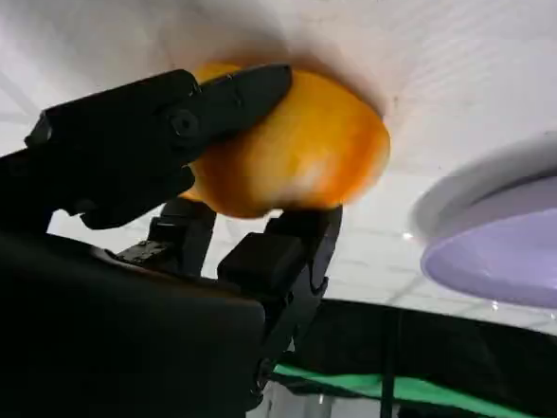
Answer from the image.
Operator: depth of the spot at pixel (27,126) relative to the spot at pixel (509,1), how much more
[cm]
Robot: About 10.1 centimeters further away.
Operator: From where the camera sits, does the spot at pixel (134,26) lie nearer than the spot at pixel (453,394)?
Robot: yes
Operator: What's the camera's distance to the spot at pixel (387,251) (cm)?
Robot: Its depth is about 29.7 centimeters.
Operator: How far back from the lens is the spot at pixel (521,102) (cm)?
Robot: About 13.3 centimeters.
Operator: What distance separates the spot at pixel (453,394) from the spot at pixel (378,87) (cm)?
Robot: The distance is about 80.1 centimeters.
Operator: the camera and the spot at pixel (378,87) less than 30 centimeters apart?
Robot: yes
